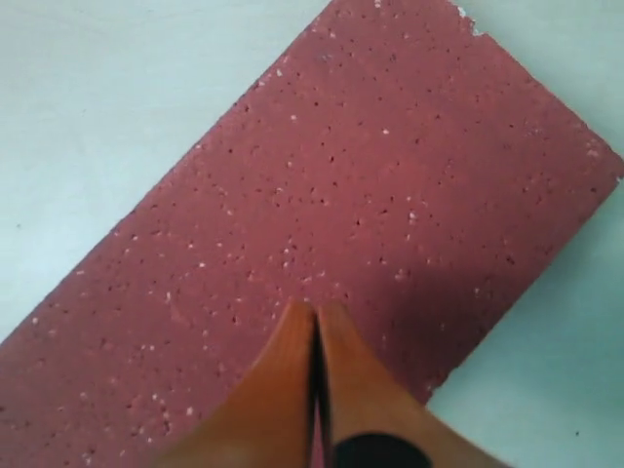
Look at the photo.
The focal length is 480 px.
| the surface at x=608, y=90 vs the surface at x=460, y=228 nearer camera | surface at x=460, y=228 |
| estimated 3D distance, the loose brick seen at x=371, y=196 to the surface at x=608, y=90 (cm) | 13.8 |
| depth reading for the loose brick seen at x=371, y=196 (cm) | 17.8 |
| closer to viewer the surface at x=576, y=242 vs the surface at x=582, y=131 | surface at x=582, y=131 |
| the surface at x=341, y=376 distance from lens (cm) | 8.2 |
